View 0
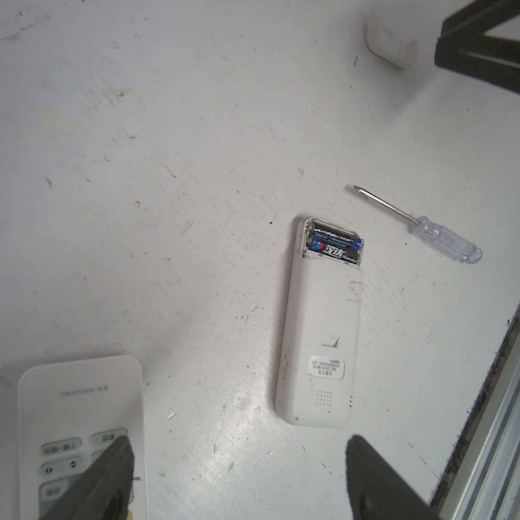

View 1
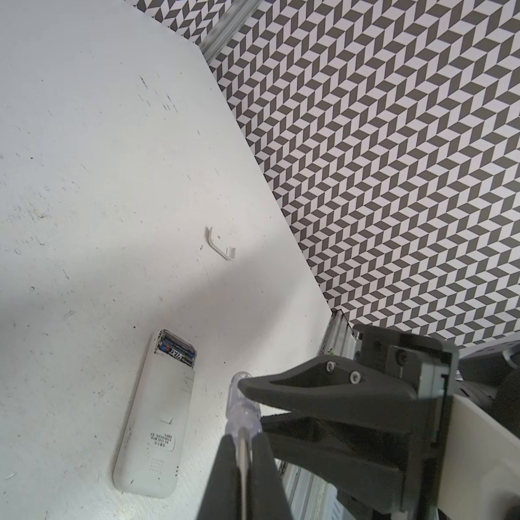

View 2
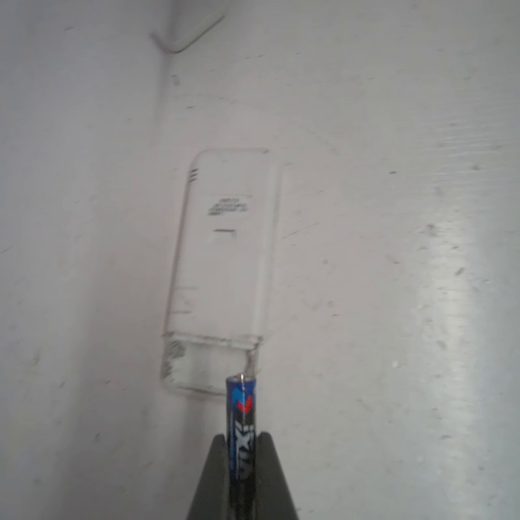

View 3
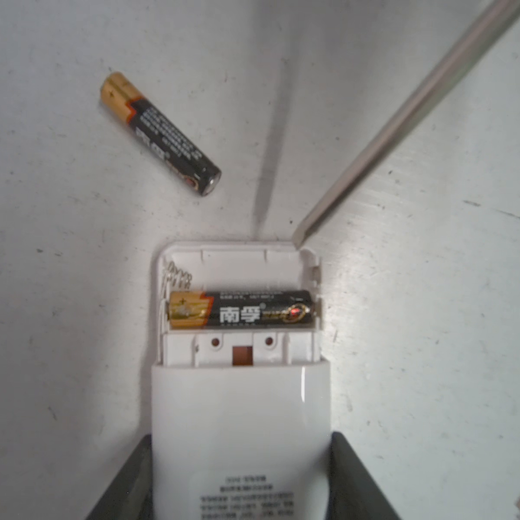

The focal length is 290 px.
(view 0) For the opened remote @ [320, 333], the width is 5 cm.
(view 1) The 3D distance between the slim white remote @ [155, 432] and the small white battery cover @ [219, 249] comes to 26 cm.
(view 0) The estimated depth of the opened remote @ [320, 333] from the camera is 19 cm.
